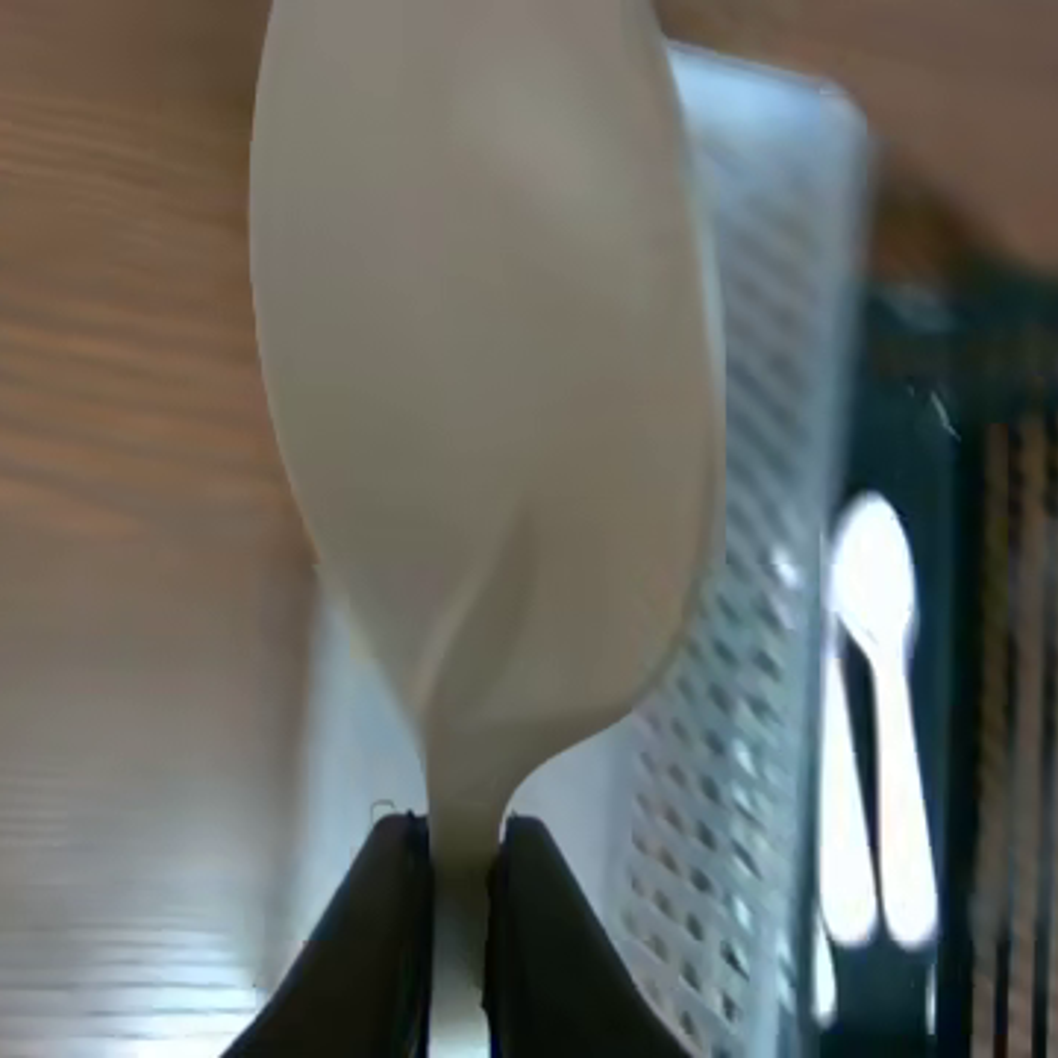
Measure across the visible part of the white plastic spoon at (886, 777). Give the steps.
True size ≈ 16.5 cm
Edges: (867, 495), (898, 940)
Size in the image = √((898 - 867)² + (940 - 495)²) = 446 px
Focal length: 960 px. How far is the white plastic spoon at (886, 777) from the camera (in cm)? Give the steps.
Depth = focal length × true size / size in the image = 960 × 16.5 / 446 = 35.5 cm
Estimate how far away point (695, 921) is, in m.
0.279
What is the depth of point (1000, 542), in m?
0.338
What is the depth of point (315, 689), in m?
0.311
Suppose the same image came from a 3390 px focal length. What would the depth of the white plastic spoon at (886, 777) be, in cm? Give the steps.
Depth = focal length × true size / size in the image = 3390 × 16.5 / 446 = 125.4 cm
